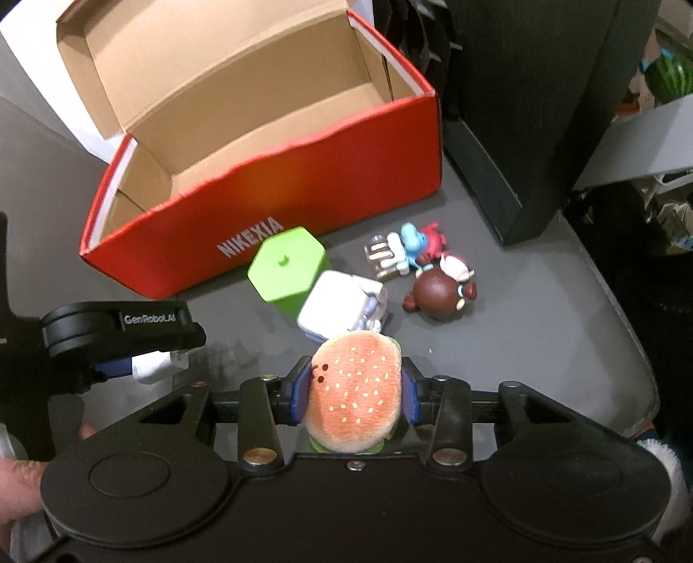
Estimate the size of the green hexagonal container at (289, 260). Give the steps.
Physical size ≈ 5.2 cm
Edges: (265, 301), (310, 234)
Apparent size = sqrt((310 - 265)^2 + (301 - 234)^2) = 81 px
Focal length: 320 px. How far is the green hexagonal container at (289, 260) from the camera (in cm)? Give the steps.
Distance from the camera = focal length * physical size / apparent size = 320 * 5.2 / 81 = 20.5 cm
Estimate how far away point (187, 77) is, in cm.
25.9
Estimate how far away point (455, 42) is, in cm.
19.6
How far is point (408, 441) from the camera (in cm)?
17.3
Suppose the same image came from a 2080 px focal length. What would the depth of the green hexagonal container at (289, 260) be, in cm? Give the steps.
Distance from the camera = focal length * physical size / apparent size = 2080 * 5.2 / 81 = 133.5 cm
